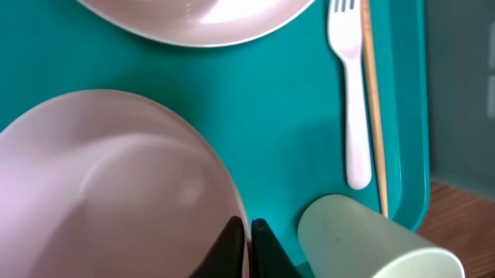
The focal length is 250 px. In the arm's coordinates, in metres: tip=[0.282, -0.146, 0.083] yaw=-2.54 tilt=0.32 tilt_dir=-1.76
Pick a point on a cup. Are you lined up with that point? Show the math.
Cup: pixel (363, 243)
Spot straight below the gripper: (218, 158)
Gap right in the picture ≈ 0.077 m
Gap up in the picture ≈ -0.037 m
Picture right, in the arm's axes = (cos(yaw), sin(yaw)) = (cos(-2.54), sin(-2.54)) = (-0.824, -0.566)
Picture up, in the arm's axes = (-sin(yaw), cos(yaw)) = (0.566, -0.824)
Move = gap right × picture right + gap up × picture up = 0.077 × (-0.824, -0.566) + (-0.037) × (0.566, -0.824) = (-0.084, -0.013) m
New position = tip + move = (0.282, -0.146) + (-0.084, -0.013) = (0.198, -0.159) m
Distance to move = √((-0.084)² + (-0.013)²) = 0.085 m
Lined up (within 0.02 m)? 0.085 ≥ 0.02, so no
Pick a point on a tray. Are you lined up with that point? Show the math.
Tray: pixel (286, 116)
Spot straight below the gripper: (218, 158)
Gap right in the picture ≈ 0.051 m
Gap up in the picture ≈ 0.030 m
Picture right, in the arm's axes = (cos(yaw), sin(yaw)) = (cos(-2.54), sin(-2.54)) = (-0.824, -0.566)
Picture up, in the arm's axes = (-sin(yaw), cos(yaw)) = (0.566, -0.824)
Move = gap right × picture right + gap up × picture up = 0.051 × (-0.824, -0.566) + 0.030 × (0.566, -0.824) = (-0.025, -0.054) m
New position = tip + move = (0.282, -0.146) + (-0.025, -0.054) = (0.257, -0.200) m
Distance to move = √((-0.025)² + (-0.054)²) = 0.060 m
Lined up (within 0.02 m)? 0.060 ≥ 0.02, so no
